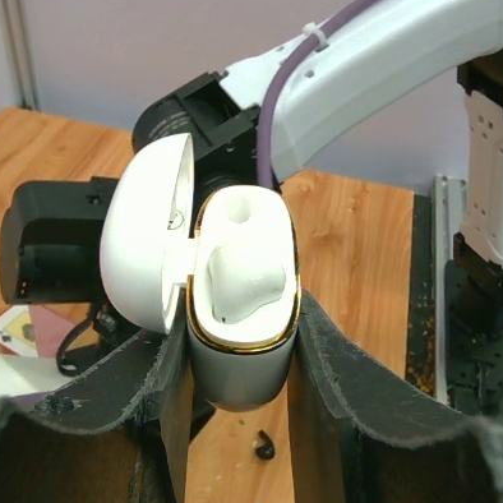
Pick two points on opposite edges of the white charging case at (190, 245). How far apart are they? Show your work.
Physical size ≈ 4.6 cm
Endpoints: (122, 178), (290, 343)
Apparent size = √((290 - 122)² + (343 - 178)²) = 235 px
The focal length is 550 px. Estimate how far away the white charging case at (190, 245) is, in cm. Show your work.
Depth = focal length × physical size / apparent size = 550 × 4.6 / 235 = 10.8 cm
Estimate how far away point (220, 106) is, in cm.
32.0
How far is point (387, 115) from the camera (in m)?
0.861
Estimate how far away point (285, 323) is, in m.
0.104
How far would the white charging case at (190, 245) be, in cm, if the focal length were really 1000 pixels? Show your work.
Depth = focal length × physical size / apparent size = 1000 × 4.6 / 235 = 19.6 cm
